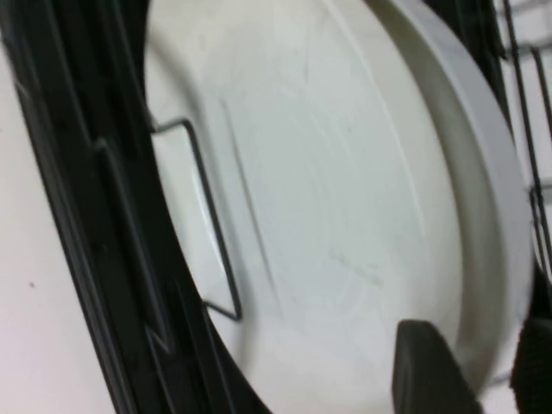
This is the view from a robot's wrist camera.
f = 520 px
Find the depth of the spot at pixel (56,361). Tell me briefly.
Approximately 10.9 inches.

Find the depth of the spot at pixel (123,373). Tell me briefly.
Approximately 10.5 inches.

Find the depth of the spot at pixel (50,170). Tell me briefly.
Approximately 10.2 inches.

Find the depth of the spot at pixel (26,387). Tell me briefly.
Approximately 10.7 inches.

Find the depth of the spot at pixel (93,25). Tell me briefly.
Approximately 10.1 inches.

